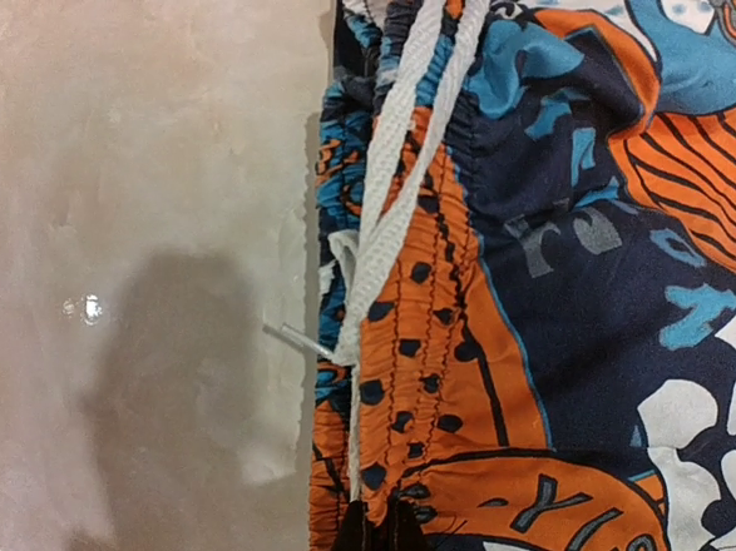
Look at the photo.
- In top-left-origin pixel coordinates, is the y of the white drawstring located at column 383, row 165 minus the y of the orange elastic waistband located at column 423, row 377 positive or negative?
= negative
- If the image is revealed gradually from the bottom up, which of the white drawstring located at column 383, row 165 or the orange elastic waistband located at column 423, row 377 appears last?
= the white drawstring
